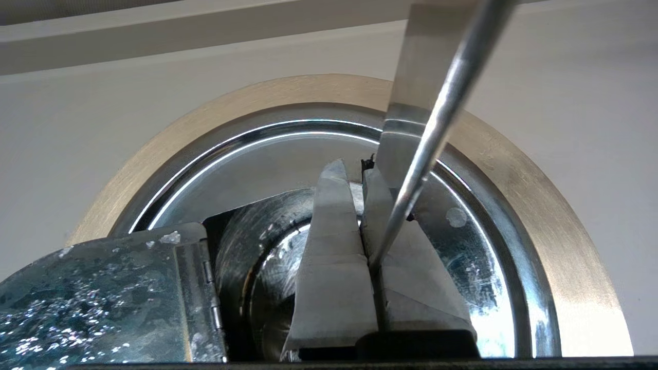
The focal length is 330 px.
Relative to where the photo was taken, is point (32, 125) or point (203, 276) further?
point (32, 125)

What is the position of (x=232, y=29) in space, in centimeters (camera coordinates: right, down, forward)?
(-7.2, -11.5, 24.1)

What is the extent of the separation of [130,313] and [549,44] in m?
0.30

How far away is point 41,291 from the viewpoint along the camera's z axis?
0.408 ft

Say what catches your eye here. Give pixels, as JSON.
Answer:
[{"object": "slanted ladle rod", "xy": [406, 92]}]

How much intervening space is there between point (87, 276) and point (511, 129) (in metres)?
0.25

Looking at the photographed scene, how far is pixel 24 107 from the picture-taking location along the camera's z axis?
26.1 cm

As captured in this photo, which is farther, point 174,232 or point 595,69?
point 595,69

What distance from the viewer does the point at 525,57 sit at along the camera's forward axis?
23.4 centimetres

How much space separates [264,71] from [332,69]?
5.1 centimetres

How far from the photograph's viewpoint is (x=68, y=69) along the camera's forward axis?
26.8 centimetres

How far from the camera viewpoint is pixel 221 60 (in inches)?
9.94

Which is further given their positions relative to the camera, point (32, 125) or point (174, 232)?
point (32, 125)

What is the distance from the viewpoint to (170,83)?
0.25 meters

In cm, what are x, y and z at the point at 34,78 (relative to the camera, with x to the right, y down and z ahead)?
(-24.4, -8.8, 26.9)

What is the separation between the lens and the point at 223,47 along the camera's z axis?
0.26 metres

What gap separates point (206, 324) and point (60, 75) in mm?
260

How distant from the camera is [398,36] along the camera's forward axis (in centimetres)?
24.4
